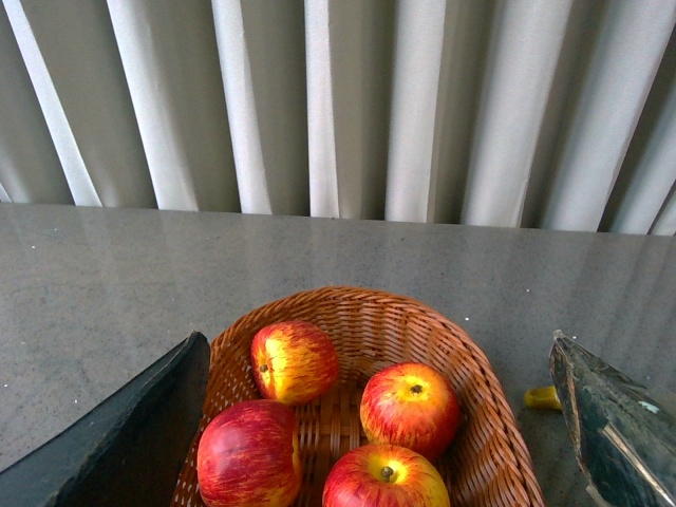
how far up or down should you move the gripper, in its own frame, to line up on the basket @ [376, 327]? Move the gripper 18.5 cm down.
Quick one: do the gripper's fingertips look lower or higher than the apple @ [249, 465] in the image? The gripper's fingertips are higher in the image.
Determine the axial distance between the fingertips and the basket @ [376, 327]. 23.5 cm or so.
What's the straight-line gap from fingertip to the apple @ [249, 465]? About 17.3 cm from the apple @ [249, 465].
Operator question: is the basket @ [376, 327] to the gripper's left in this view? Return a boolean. false
